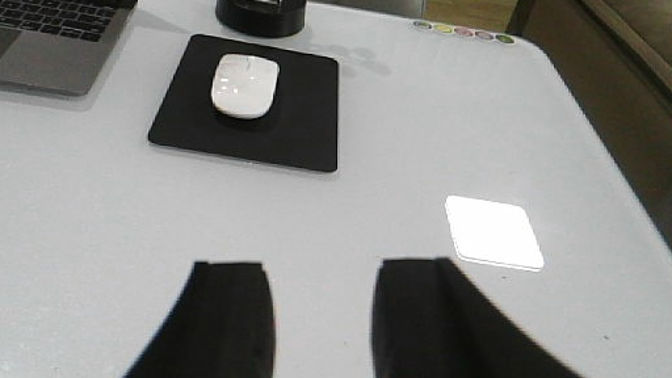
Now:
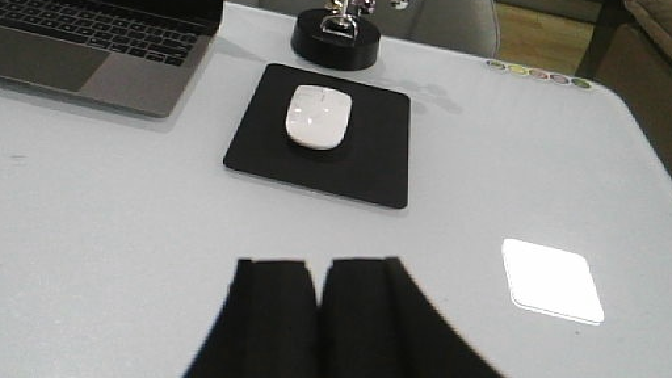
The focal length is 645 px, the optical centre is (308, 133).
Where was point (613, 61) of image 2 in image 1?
[539, 16]
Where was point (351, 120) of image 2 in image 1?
[278, 87]
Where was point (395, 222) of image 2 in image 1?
[328, 186]
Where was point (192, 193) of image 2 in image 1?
[115, 171]
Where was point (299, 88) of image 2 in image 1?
[224, 58]
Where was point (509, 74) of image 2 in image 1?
[436, 33]
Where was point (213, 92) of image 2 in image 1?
[134, 67]
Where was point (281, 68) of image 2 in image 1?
[205, 39]
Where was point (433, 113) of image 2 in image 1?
[362, 76]
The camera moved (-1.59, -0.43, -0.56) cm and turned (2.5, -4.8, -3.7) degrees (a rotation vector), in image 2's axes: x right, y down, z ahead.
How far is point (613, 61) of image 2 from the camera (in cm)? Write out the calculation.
Match in image 1: (539, 16)
Lens distortion: small
Corrected for the turn = (539, 16) rotated by (-2.5, 4.8, 3.7) degrees = (607, 59)
Disparity in x = 607 - 613 = -6 px, too small to triangulate
Depth ~ 161.0 cm
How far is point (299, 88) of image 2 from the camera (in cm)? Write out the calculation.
Match in image 1: (224, 58)
Lens distortion: small
Corrected for the turn = (224, 58) rotated by (-2.5, 4.8, 3.7) degrees = (283, 83)
Disparity in x = 283 - 299 = -16 px
Pixels from centre = 283 - 308 = -25 px
Depth = (focal length * move right - pixels from centre * move ahead) / disparity = (645 * (-1.59) - (-25) * (-0.56)) / (-16) = (-1025.55 - 14) / (-16) = -1039.55 / (-16) = 65.0 cm
